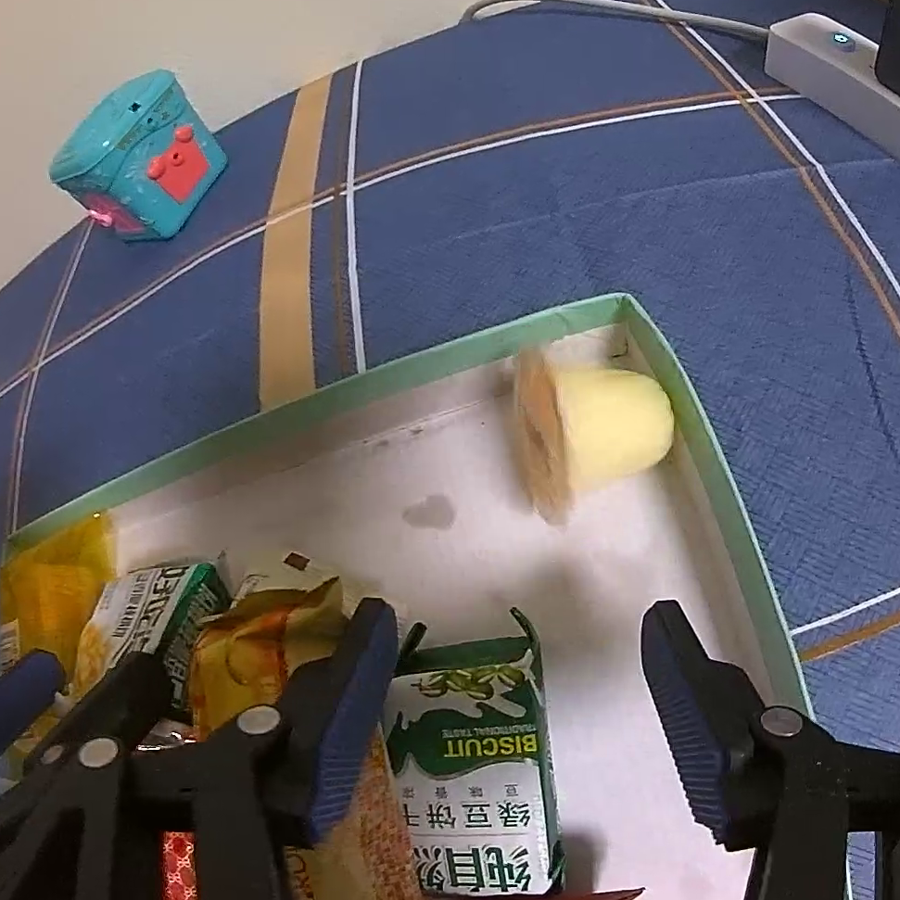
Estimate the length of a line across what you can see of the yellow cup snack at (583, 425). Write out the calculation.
Real size ≈ 4.2 cm
Opposite edges: (534, 346), (618, 480)
Size in the image = √((618 - 534)² + (480 - 346)²) = 158 px
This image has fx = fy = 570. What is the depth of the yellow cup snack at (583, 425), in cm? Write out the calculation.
Distance from the camera = focal length × real size / size in the image = 570 × 4.2 / 158 = 15.2 cm
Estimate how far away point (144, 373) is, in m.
0.233
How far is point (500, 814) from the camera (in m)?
0.115
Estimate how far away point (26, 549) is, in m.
0.181
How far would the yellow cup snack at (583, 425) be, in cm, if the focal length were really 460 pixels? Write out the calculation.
Distance from the camera = focal length × real size / size in the image = 460 × 4.2 / 158 = 12.2 cm
